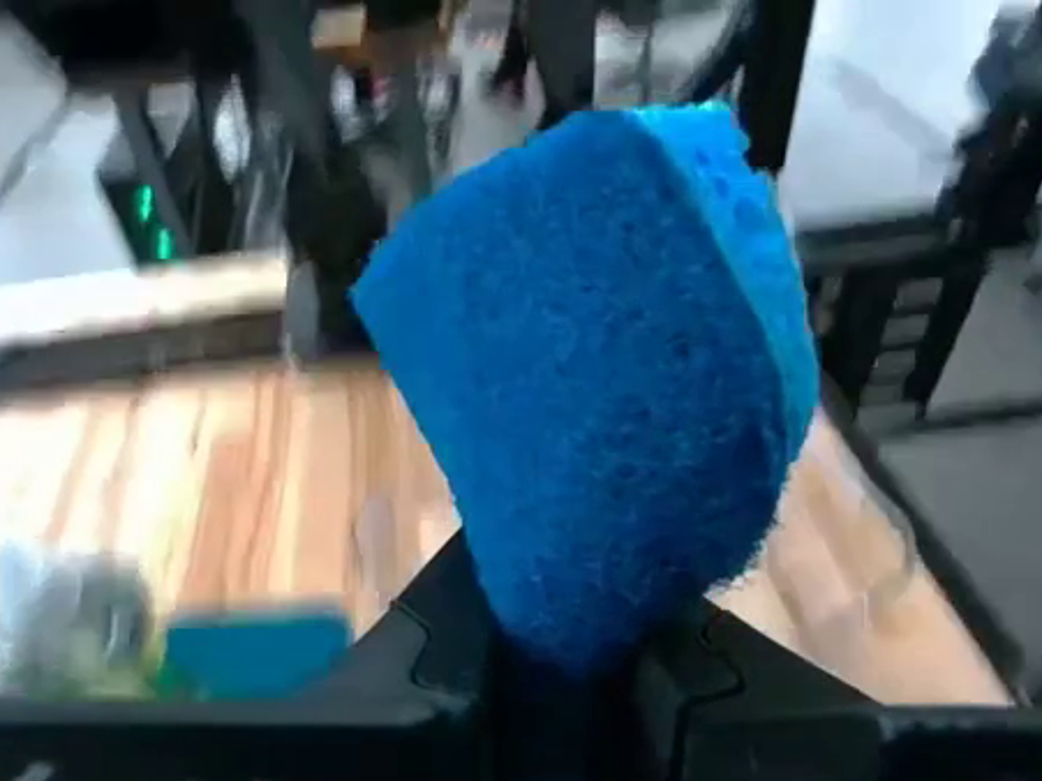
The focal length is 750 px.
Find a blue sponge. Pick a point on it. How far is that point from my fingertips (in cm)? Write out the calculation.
Where the fingertips would meet: at (545, 553), depth ≈ 11.0 cm
Blue sponge: at (581, 292), depth ≈ 6.9 cm
Forward = object depth − fingertip depth = 6.9 − 11.0 = -4.1 cm
Right of the fingertips ≈ 0.0 cm
Down from the fingertips ≈ -3.1 cm
Straight-line distance = √(forward² + right² + down²) = √((-4.1)² + 0.0² + (-3.1)²) = 5.1 cm
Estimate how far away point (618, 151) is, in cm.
6.6
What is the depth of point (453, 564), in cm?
8.5
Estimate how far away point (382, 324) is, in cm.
8.4
